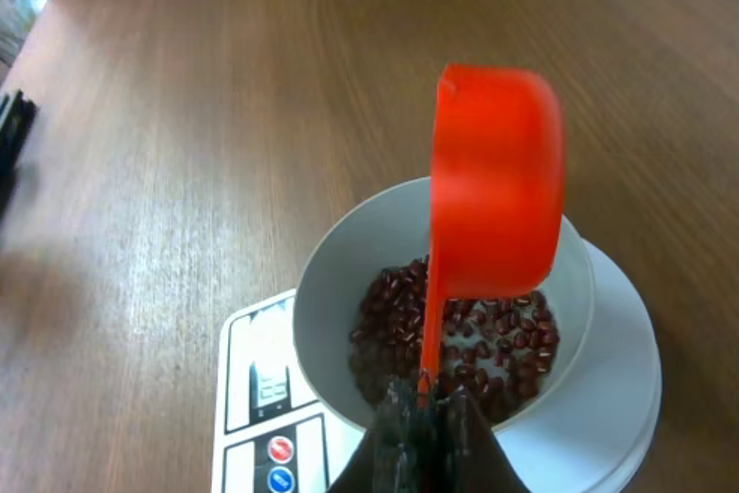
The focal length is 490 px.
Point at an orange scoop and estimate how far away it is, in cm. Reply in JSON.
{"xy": [499, 142], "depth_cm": 10.0}
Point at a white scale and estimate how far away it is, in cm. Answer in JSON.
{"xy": [577, 448], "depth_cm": 19.3}
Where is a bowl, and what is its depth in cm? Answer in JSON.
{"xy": [376, 238], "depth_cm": 23.6}
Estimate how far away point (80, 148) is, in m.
0.469
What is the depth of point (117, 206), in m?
0.403
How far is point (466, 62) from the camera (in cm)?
43.5
